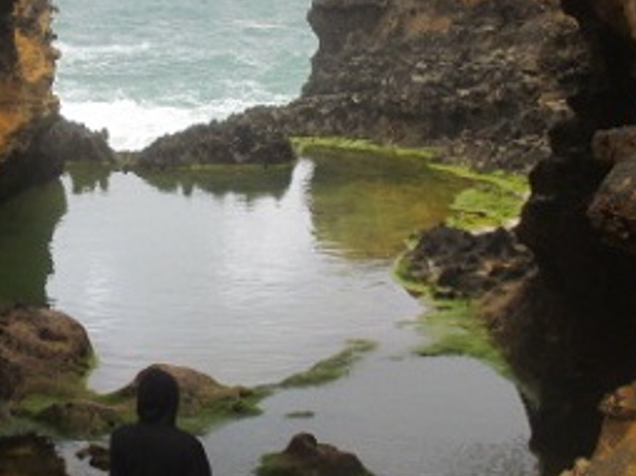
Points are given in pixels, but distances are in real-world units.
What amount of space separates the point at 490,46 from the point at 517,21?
1.13 meters

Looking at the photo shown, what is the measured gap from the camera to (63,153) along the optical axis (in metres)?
32.5

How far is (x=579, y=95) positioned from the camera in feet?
45.9

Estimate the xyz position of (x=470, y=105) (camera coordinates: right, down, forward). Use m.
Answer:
(3.94, -3.44, 36.32)

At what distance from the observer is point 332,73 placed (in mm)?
43465

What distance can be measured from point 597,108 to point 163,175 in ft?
64.2

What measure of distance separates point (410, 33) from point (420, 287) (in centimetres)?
2305

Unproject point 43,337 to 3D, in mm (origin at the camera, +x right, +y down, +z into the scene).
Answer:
(-3299, 1198, 16717)

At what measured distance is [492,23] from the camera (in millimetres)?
40854

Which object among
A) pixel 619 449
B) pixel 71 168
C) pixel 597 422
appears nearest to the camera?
pixel 619 449

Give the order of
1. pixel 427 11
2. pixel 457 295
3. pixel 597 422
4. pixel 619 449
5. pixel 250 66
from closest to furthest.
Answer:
1. pixel 619 449
2. pixel 597 422
3. pixel 457 295
4. pixel 427 11
5. pixel 250 66

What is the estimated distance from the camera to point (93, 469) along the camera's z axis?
13214 millimetres

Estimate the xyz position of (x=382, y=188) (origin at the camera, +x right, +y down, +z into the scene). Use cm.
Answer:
(142, -110, 3071)

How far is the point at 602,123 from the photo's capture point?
13561 millimetres

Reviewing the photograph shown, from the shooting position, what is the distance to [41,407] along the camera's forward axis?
49.0 ft

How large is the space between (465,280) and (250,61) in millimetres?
50494

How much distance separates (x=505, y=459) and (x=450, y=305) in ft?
19.3

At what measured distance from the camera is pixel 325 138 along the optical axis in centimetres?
3869

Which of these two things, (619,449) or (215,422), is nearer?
(619,449)

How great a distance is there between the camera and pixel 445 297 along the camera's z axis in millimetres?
20024

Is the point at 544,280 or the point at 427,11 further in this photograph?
the point at 427,11

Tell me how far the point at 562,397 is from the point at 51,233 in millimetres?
12923

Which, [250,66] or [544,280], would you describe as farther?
[250,66]
